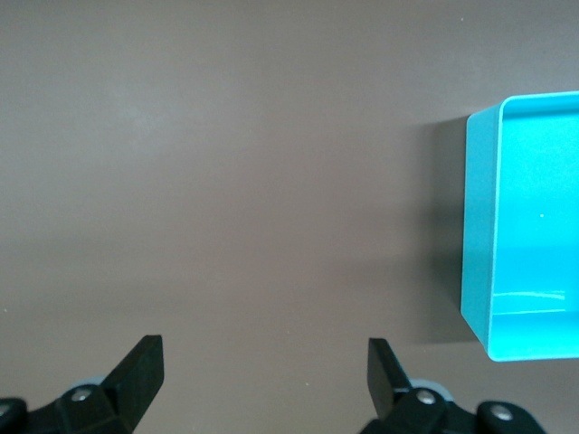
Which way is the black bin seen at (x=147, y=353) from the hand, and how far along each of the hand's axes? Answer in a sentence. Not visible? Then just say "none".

none

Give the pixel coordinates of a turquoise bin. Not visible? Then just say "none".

(x=479, y=227)

